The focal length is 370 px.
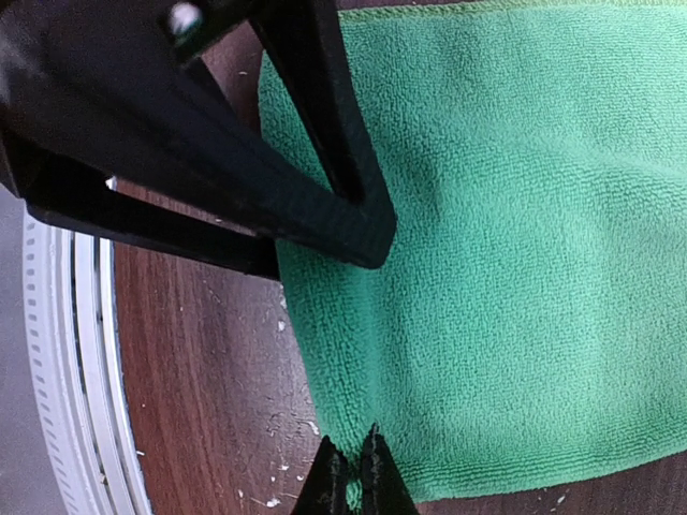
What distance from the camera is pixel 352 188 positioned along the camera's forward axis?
78mm

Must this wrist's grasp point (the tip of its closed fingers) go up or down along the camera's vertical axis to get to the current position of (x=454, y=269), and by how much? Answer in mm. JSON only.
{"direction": "up", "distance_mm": 50}

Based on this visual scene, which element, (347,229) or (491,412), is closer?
(347,229)

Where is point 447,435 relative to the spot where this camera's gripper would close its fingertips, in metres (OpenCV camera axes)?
(0.027, -0.002, 0.004)

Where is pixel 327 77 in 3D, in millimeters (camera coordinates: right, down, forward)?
(-4, -35, 66)

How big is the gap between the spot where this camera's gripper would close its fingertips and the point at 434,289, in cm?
5.1

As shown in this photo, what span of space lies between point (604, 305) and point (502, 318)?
0.102ft

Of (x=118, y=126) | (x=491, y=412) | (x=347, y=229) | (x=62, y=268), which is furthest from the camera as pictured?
(x=62, y=268)

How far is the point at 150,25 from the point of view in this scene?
0.03 m

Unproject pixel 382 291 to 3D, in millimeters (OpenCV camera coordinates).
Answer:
(10, 10, 104)

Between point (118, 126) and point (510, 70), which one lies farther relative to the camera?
point (510, 70)

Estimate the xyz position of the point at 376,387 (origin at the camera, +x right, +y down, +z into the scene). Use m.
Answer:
(0.008, 0.037, 0.098)

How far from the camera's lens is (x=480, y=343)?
0.10 meters

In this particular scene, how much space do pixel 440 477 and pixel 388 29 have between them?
14.8 cm

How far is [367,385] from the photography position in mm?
96

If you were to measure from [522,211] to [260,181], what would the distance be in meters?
0.07

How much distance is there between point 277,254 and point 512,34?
0.10 m

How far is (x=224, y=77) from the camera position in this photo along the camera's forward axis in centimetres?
14.2

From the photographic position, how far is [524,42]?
9.3 centimetres

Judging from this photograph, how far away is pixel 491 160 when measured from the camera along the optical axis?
95 millimetres

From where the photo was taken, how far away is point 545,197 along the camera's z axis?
0.295ft

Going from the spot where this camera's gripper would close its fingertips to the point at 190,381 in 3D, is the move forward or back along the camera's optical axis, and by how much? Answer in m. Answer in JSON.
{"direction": "forward", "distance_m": 0.051}

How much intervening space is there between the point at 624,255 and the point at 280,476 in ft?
0.48

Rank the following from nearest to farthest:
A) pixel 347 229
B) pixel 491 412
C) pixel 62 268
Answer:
pixel 347 229
pixel 491 412
pixel 62 268

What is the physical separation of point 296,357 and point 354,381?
38mm

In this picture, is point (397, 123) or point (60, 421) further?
point (60, 421)

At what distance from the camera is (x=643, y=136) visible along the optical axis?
0.08 meters
